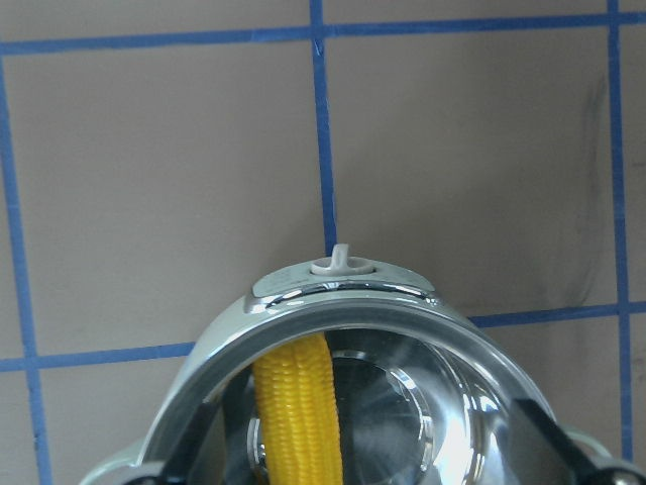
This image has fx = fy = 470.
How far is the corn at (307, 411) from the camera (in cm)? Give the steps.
Actual size ≈ 4.6 cm
Opposite edges: (260, 417), (335, 408)
Apparent size = √((335 - 260)² + (417 - 408)²) = 76 px
Distance = focal length · actual size / apparent size = 470 · 4.6 / 76 = 28.4 cm
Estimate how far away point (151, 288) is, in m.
0.359
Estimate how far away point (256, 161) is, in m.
0.358
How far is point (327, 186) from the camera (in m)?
0.363
